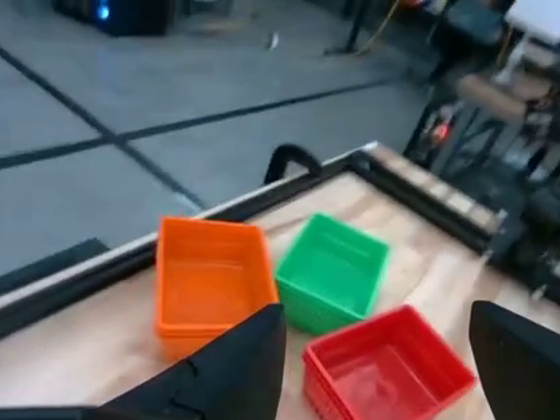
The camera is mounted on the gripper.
<question>How far is the orange basket at (216,275) from the end of the gripper fingers? Tell me briefly.</question>
<answer>Looks like 43.3 cm.</answer>
